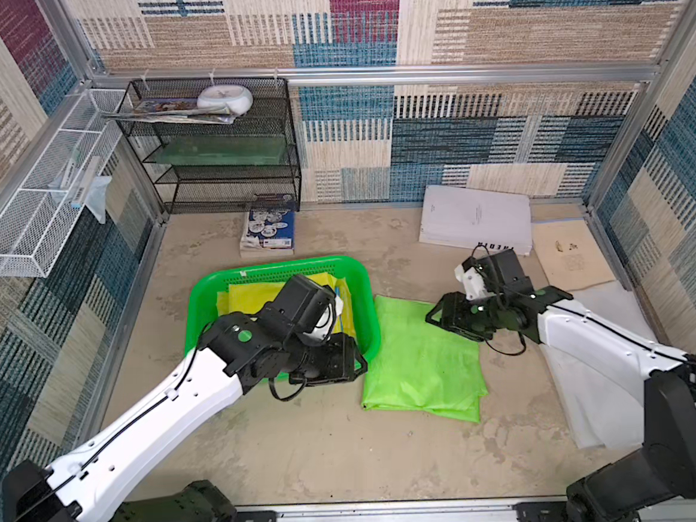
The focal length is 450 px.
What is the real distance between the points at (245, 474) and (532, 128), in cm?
98.0
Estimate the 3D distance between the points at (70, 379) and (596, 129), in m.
1.276
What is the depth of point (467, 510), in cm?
78.6
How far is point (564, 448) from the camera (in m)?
0.831
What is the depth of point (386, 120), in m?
1.076
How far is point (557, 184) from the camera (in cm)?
123.5
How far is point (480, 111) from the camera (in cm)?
106.3
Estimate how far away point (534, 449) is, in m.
0.842
